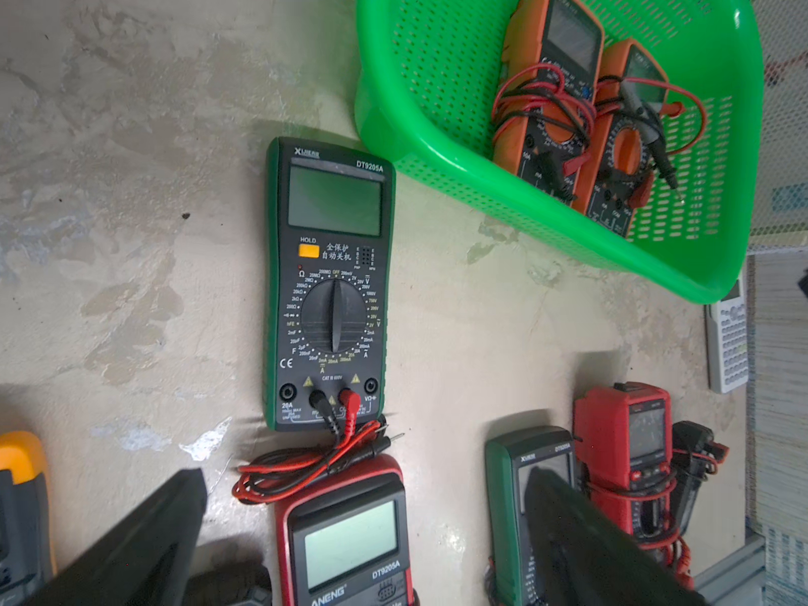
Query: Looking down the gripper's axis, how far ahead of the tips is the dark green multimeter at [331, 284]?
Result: around 0.128 metres
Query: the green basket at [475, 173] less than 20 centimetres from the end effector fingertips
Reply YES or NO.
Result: YES
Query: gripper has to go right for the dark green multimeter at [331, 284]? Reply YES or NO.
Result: NO
